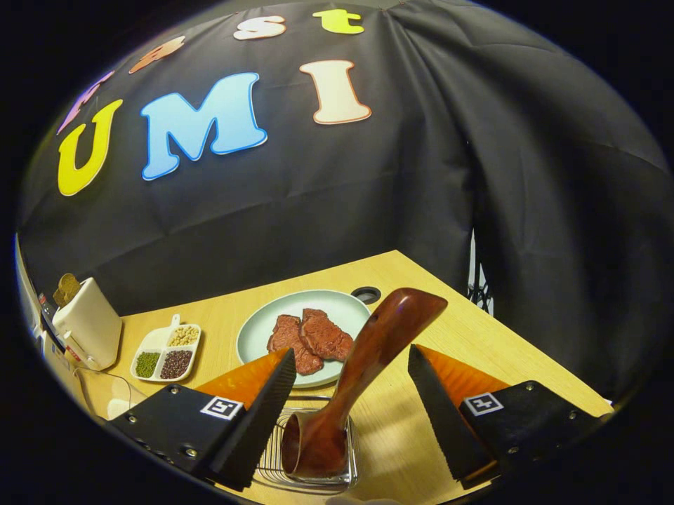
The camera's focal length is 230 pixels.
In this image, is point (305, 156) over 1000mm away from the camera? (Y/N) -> N.
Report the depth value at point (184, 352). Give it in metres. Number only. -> 0.259
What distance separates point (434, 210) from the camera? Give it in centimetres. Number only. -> 58.6
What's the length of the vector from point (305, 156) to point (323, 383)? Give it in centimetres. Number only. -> 52.3
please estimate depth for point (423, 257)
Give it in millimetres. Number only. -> 631
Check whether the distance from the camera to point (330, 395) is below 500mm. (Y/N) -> Y.
